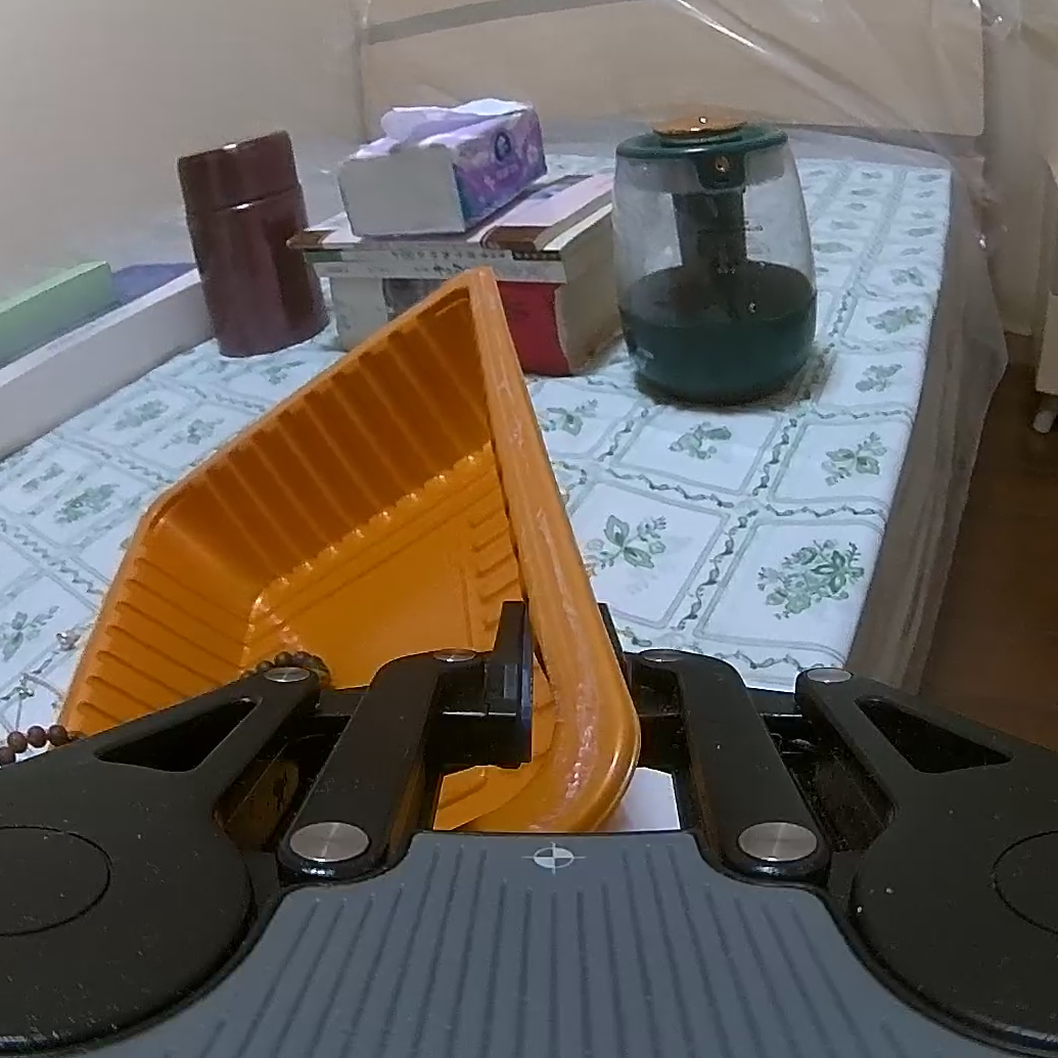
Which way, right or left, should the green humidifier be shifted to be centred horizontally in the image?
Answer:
left
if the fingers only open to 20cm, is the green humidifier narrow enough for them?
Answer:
yep
